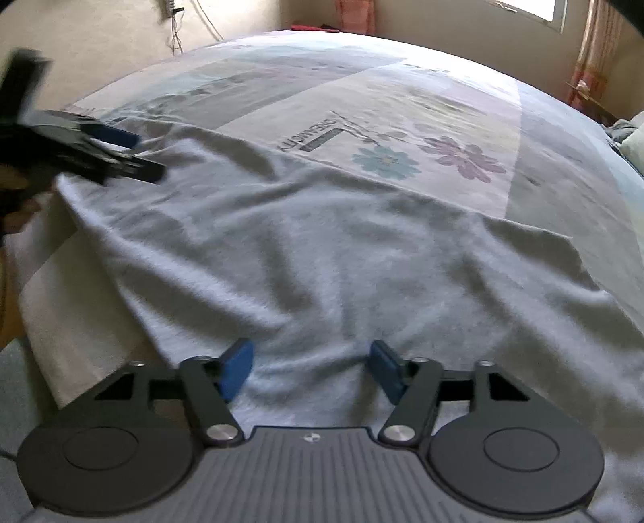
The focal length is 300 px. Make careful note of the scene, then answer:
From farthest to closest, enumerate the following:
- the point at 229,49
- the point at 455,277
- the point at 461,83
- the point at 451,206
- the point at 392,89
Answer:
1. the point at 229,49
2. the point at 461,83
3. the point at 392,89
4. the point at 451,206
5. the point at 455,277

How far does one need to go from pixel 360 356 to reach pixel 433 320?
0.051 m

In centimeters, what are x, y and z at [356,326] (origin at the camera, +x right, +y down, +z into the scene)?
(2.4, 2.8, 16.7)

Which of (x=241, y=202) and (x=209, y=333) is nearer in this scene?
(x=209, y=333)

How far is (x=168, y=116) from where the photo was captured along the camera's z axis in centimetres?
38.2

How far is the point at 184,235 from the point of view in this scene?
0.697ft

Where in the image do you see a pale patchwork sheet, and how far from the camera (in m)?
(402, 120), 0.360 m

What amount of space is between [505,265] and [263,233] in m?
0.181

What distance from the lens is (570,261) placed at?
0.604 feet

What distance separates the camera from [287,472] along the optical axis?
4.6 cm

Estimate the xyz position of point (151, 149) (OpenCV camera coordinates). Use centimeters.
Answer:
(-19.8, -15.6, 30.3)

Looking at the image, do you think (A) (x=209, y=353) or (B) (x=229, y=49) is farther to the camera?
(B) (x=229, y=49)

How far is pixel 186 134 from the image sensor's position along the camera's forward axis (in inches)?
12.12

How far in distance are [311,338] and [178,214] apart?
15.4 cm

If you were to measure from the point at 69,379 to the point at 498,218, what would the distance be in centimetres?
35.2

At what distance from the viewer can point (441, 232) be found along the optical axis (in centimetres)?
21.1

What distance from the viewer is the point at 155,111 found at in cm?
40.7

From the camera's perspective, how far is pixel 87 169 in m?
0.148
